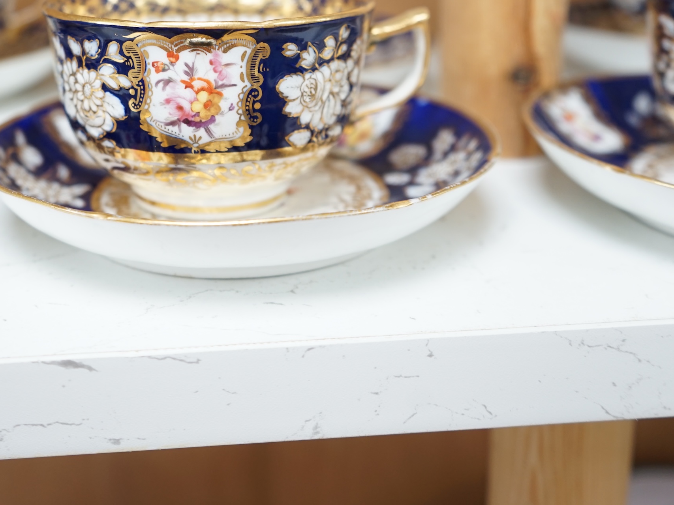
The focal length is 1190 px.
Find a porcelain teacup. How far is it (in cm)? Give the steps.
Location: (217, 85)
Opposite edges: (61, 96), (427, 64)
Apparent size = √((427 − 61)² + (96 − 64)²) = 367 px
True size ≈ 9.6 cm
Distance from the camera = focal length × true size / apparent size = 1190 × 9.6 / 367 = 31.1 cm
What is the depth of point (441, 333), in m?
0.28
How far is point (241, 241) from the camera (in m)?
0.28
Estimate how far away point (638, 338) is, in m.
0.28
